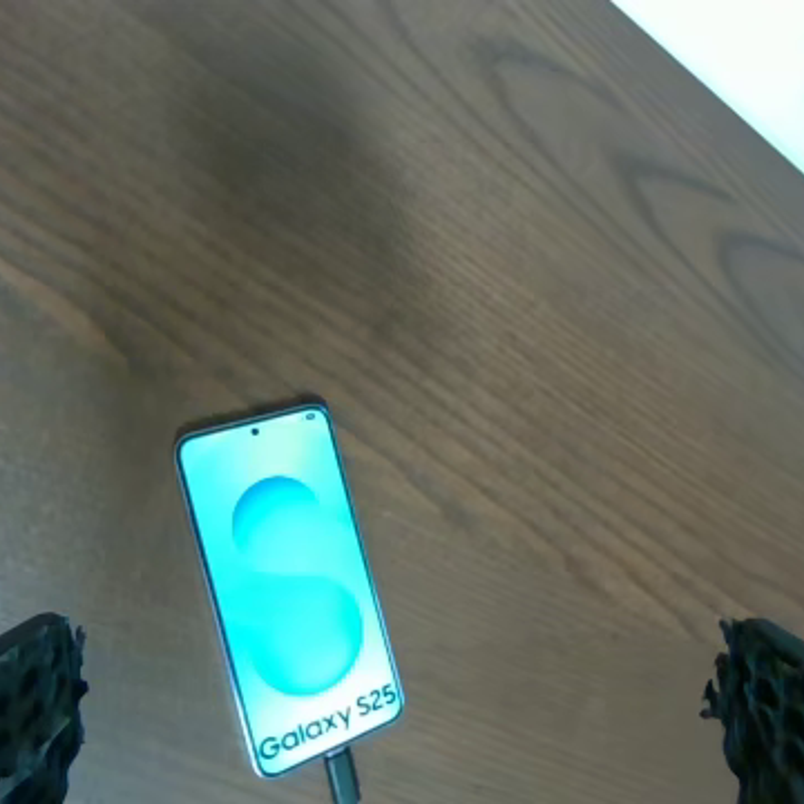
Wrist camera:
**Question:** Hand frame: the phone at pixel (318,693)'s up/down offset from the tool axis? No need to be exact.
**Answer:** down: 17 cm

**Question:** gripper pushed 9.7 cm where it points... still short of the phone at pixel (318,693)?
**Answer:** yes

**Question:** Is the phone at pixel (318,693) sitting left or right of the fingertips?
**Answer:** left

